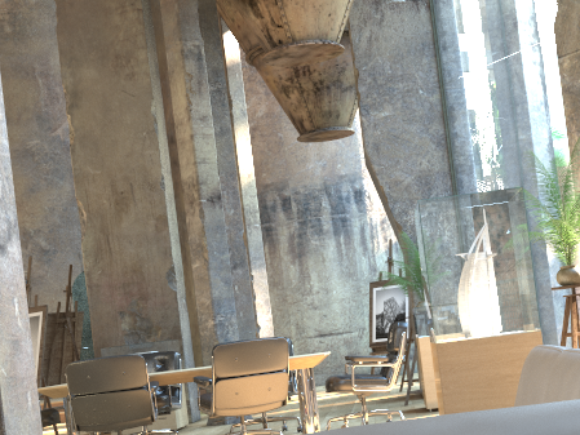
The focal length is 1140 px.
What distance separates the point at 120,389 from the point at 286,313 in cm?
1135

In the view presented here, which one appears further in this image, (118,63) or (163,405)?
(118,63)

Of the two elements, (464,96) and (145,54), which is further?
(464,96)

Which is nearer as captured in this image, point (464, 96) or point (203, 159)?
point (203, 159)

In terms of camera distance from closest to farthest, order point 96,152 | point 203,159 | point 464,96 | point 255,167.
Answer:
1. point 203,159
2. point 96,152
3. point 255,167
4. point 464,96

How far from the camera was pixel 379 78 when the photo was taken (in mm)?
13140

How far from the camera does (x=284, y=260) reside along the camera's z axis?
20.0 metres

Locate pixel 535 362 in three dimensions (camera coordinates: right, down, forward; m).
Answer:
(0.74, 0.44, 3.41)

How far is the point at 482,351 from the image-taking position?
6.39 metres

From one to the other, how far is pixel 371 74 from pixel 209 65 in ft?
8.59

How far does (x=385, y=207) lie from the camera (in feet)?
45.1

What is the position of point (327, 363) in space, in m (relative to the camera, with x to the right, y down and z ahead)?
(0.66, 2.56, 19.79)

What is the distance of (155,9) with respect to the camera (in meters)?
21.9

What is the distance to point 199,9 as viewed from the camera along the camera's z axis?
48.9ft

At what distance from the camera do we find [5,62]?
68.6 feet

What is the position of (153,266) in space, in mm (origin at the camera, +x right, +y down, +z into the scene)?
(-1649, 595, 13654)

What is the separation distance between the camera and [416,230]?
41.6ft

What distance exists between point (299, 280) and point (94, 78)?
7111mm

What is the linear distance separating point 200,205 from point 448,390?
6.74 meters

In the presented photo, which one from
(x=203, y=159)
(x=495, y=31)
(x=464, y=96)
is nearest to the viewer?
(x=203, y=159)

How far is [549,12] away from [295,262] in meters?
6.54

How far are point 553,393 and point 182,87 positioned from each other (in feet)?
34.2

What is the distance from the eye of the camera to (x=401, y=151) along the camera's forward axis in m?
13.0
